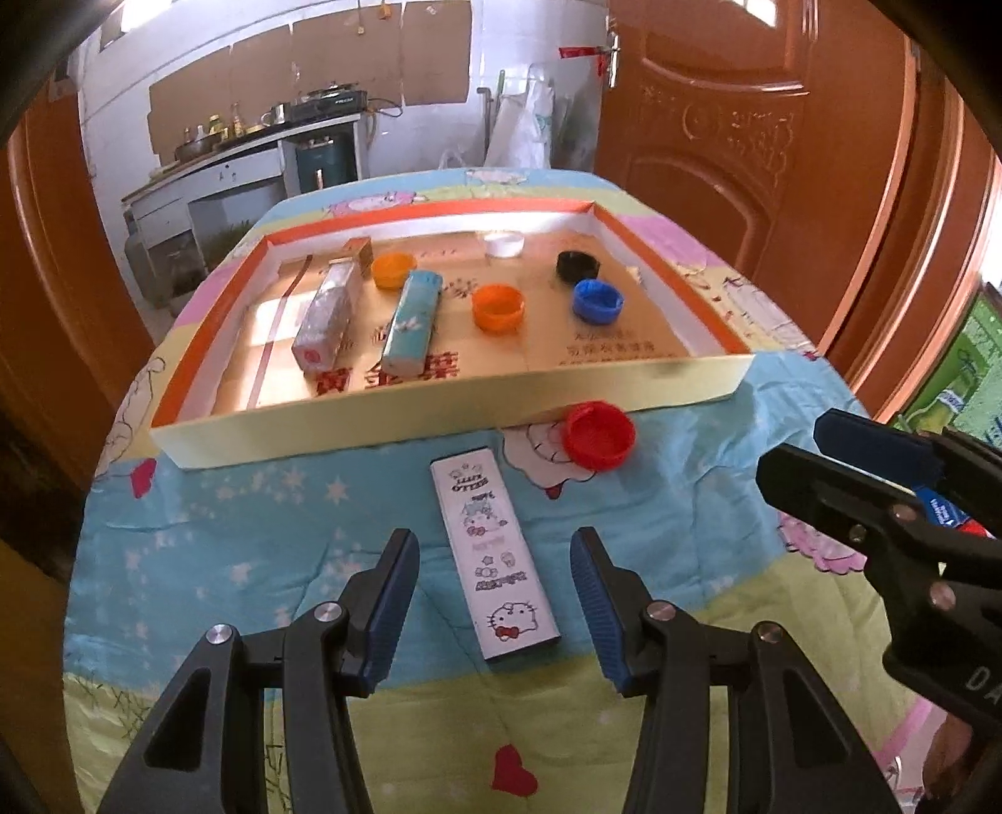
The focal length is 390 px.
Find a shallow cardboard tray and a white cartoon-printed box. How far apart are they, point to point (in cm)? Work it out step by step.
Shallow cardboard tray: pixel (438, 416), depth: about 15.5 cm
White cartoon-printed box: pixel (482, 501), depth: about 13.7 cm
Offset in the image plane: about 3.7 cm
Depth offset = 15.5 - 13.7 = 1.8 cm
Distance = sqrt(offset in the image plane^2 + depth offset^2) = sqrt(3.7^2 + 1.8^2) = 4.1 cm
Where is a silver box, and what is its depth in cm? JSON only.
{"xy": [326, 312], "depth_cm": 18.7}
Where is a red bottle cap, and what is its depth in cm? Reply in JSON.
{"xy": [597, 434], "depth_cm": 16.3}
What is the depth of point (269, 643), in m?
0.07
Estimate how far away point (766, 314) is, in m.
0.26
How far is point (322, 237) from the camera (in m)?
0.28
